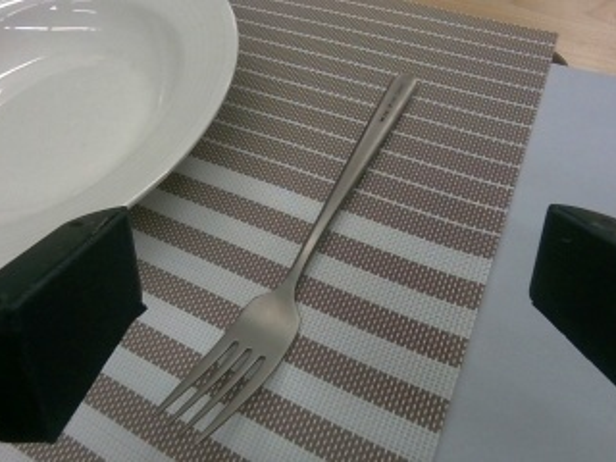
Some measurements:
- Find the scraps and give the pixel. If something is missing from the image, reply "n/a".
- n/a
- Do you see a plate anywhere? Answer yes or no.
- Yes.
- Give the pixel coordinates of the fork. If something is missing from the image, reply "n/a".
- x=272, y=320
